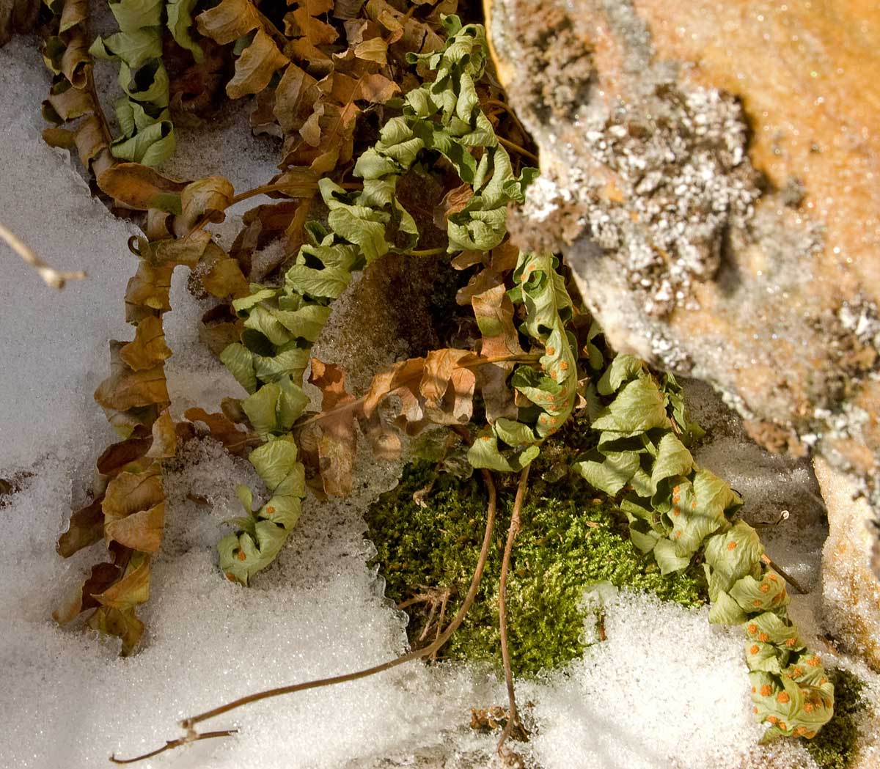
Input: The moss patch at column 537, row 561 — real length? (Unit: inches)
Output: 3 inches.
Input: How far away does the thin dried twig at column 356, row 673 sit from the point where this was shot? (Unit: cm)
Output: 27 centimeters.
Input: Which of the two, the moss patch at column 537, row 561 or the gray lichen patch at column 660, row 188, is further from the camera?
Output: The moss patch.
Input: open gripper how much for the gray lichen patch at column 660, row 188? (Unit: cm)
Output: 3 centimeters.
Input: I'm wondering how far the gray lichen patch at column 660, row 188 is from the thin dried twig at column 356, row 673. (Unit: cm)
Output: 11 centimeters.
